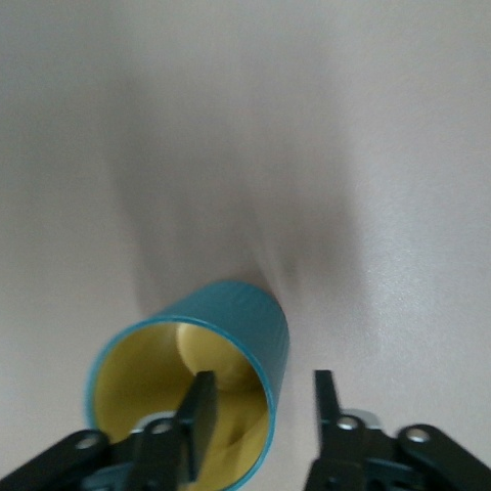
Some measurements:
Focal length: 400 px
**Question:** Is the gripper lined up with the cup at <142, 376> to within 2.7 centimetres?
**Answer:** No

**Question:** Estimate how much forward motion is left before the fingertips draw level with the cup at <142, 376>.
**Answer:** 1.5 inches

